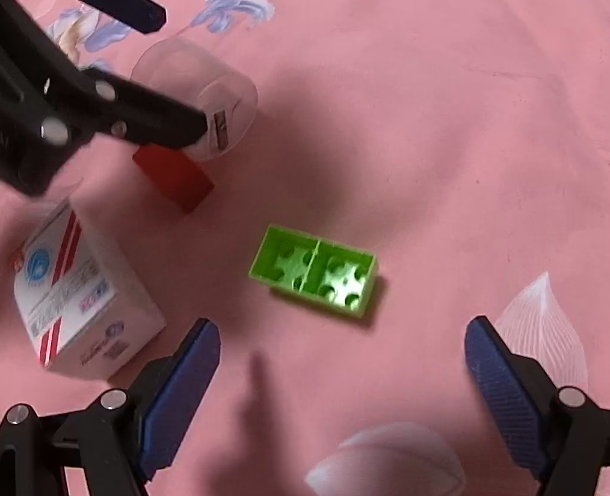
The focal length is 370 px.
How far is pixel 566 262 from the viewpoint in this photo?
125mm

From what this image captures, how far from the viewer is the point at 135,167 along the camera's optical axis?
18.2cm

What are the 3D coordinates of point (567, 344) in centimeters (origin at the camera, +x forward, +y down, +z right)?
(11.4, 4.0, 10.1)

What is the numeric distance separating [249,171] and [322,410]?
0.352 feet

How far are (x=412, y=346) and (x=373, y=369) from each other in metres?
0.017

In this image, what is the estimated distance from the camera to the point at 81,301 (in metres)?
0.109

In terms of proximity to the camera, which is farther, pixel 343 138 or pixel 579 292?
pixel 343 138

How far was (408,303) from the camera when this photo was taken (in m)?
0.134

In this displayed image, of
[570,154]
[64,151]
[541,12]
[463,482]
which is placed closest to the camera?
[64,151]

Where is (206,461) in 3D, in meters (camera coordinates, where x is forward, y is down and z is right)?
(0.126, 0.085, -0.041)

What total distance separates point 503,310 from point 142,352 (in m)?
0.149

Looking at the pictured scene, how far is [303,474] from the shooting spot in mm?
119

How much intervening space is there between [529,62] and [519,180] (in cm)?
8.6

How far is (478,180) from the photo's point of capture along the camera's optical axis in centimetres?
14.6

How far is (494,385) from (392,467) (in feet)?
0.169

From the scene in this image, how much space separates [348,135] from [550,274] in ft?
0.356

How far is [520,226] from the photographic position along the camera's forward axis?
0.443ft

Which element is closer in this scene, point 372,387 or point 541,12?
point 372,387

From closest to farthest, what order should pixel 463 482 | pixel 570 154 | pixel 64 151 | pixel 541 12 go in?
1. pixel 64 151
2. pixel 463 482
3. pixel 570 154
4. pixel 541 12

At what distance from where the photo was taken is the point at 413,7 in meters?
0.190

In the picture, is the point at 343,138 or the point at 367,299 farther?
the point at 343,138

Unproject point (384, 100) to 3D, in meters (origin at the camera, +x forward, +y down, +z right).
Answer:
(0.168, -0.072, 0.038)

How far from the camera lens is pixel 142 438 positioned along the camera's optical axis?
0.068 m
